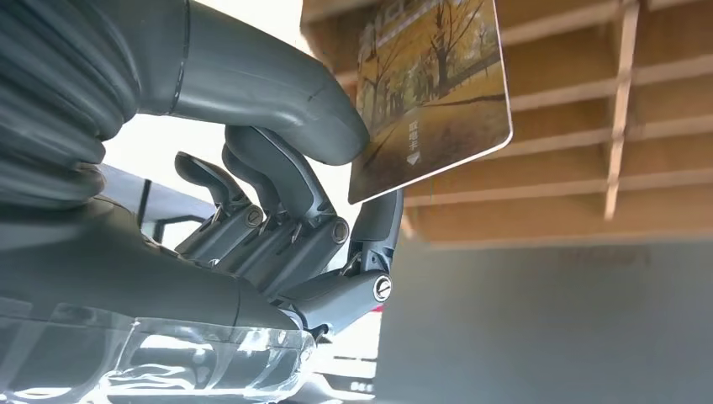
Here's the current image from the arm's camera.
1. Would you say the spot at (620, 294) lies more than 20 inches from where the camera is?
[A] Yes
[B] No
[B]
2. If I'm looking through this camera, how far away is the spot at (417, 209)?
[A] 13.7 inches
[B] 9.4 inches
[B]
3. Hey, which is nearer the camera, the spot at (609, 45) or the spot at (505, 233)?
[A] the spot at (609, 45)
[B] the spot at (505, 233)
[A]
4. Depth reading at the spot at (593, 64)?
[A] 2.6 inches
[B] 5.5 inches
[B]
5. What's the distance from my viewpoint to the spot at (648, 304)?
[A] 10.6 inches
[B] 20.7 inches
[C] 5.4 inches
[A]
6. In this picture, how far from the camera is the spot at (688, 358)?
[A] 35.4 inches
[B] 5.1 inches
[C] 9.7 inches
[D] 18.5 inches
[C]
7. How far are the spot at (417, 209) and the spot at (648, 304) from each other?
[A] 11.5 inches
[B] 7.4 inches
[B]
